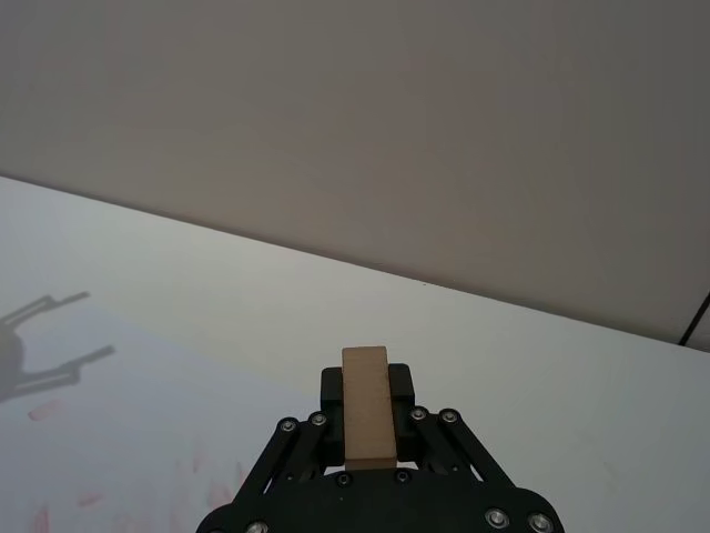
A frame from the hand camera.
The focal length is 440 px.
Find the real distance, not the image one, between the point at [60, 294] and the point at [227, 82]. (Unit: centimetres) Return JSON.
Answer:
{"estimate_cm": 24}
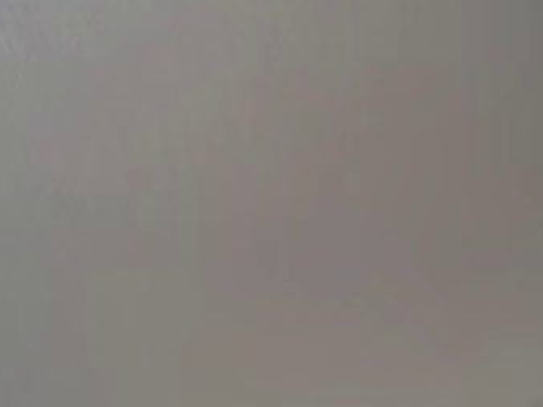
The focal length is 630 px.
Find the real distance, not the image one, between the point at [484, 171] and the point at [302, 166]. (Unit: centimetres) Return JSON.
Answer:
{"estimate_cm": 14}
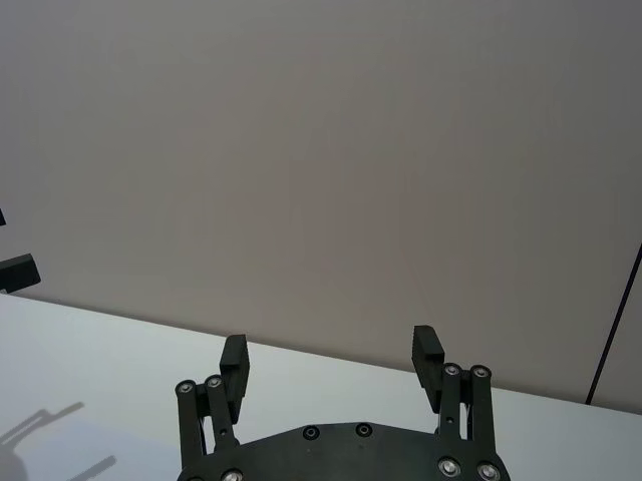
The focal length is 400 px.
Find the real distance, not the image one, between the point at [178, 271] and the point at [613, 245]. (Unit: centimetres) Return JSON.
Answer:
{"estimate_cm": 47}
